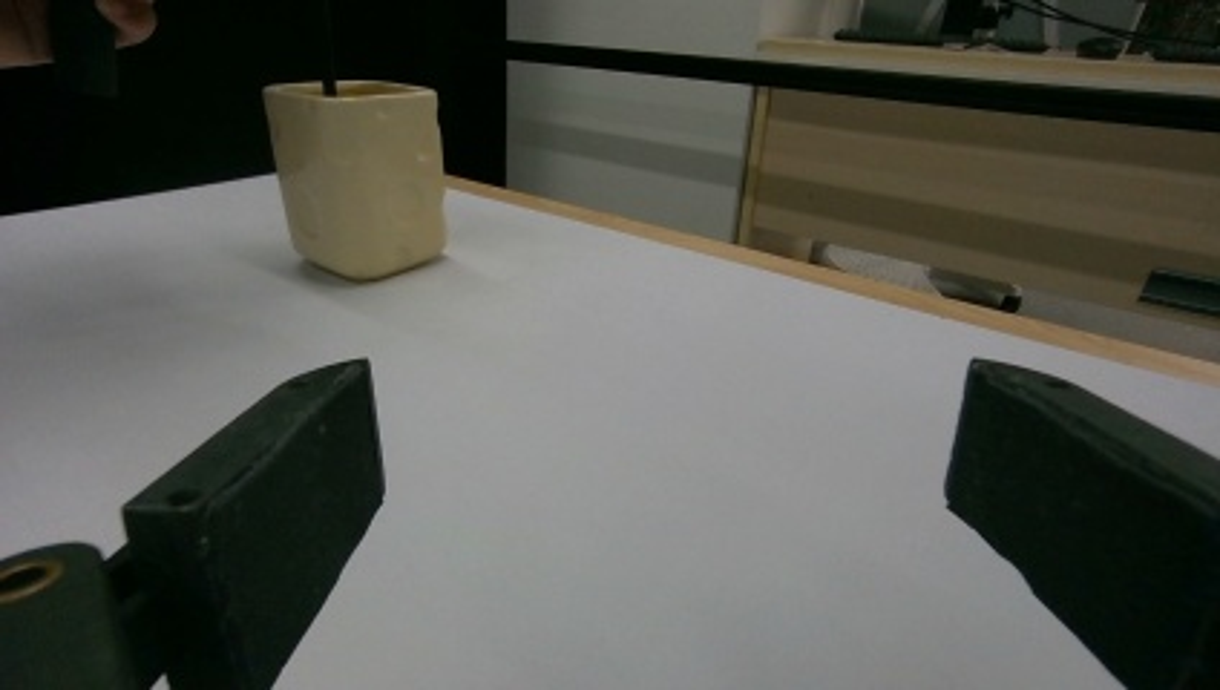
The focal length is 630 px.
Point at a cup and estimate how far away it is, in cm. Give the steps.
Pixel: (358, 136)
Edge pixels: (280, 184), (441, 177)
Size in pixels = √((441 − 280)² + (184 − 177)²) = 161 px
Actual size ≈ 9.7 cm
Depth = focal length × actual size ÷ size in pixels = 630 × 9.7 ÷ 161 = 38.0 cm
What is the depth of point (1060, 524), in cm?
7.6
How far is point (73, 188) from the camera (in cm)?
86.0
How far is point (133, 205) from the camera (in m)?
0.52
